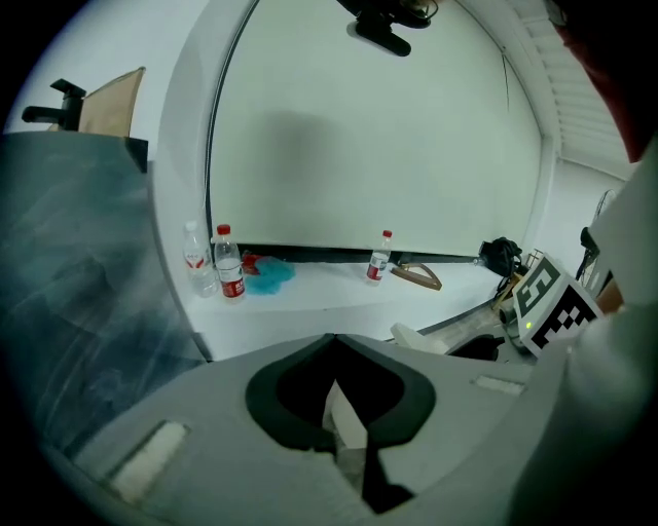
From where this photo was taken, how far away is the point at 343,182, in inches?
20.3 inches
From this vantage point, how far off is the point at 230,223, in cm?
47.7 centimetres
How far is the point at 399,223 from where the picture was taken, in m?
0.649 metres
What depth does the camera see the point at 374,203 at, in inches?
22.8 inches
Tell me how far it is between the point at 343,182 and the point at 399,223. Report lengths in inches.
12.4 inches
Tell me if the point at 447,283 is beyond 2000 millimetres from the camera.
no
